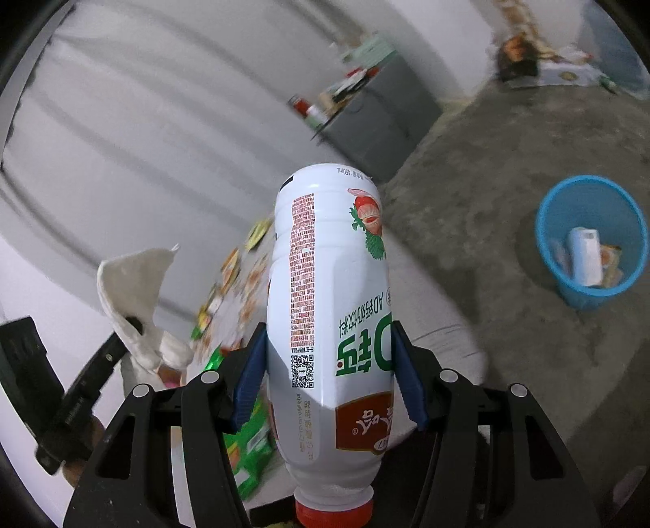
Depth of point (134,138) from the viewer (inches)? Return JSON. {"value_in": 30.1}
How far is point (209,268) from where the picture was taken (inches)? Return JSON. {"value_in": 47.0}
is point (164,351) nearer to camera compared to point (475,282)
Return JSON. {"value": true}
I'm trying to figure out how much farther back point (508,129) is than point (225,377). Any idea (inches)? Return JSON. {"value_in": 24.0}
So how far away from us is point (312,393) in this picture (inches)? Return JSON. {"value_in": 3.5}
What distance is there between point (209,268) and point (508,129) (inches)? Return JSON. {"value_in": 60.0}
